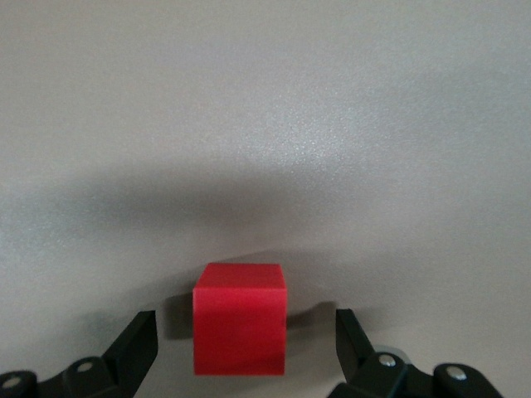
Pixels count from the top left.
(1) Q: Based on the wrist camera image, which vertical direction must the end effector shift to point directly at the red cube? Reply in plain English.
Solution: In the camera picture, the jaws need to travel toward the red cube by going up.
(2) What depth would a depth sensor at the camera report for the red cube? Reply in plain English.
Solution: From the viewpoint of this photo, the red cube is 13 centimeters away.
